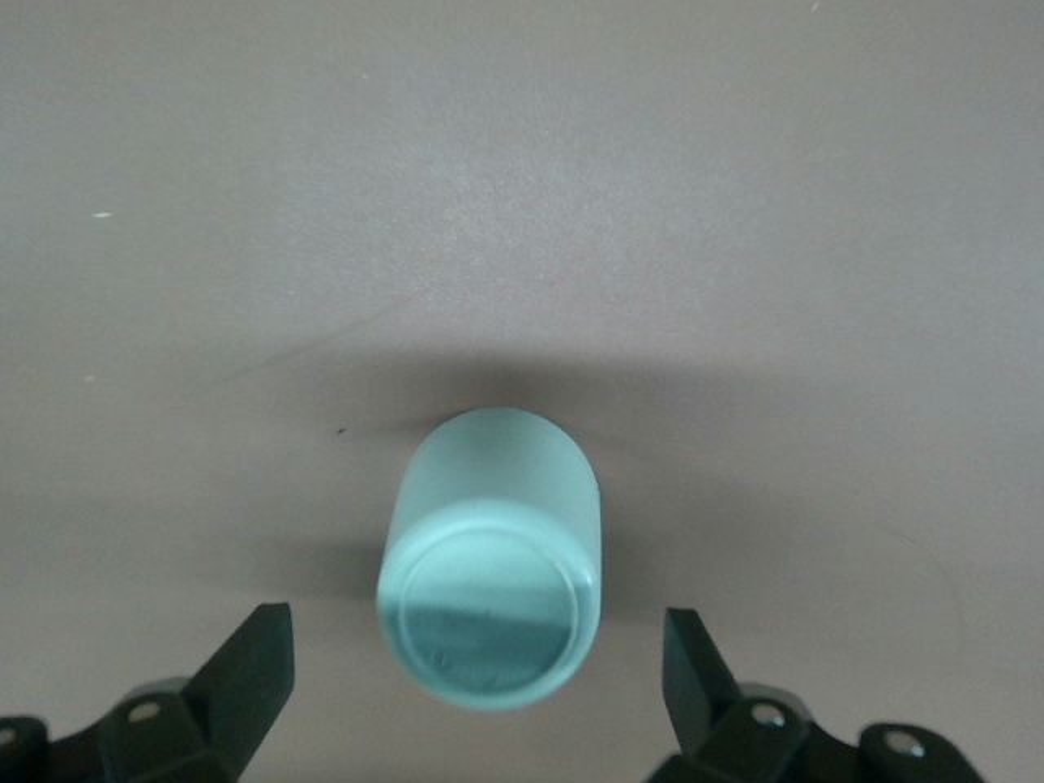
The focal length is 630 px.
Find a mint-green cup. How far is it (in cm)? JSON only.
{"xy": [491, 570], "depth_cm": 15.0}
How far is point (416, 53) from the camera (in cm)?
20.9
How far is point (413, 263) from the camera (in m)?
0.22
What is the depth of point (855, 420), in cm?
22.8
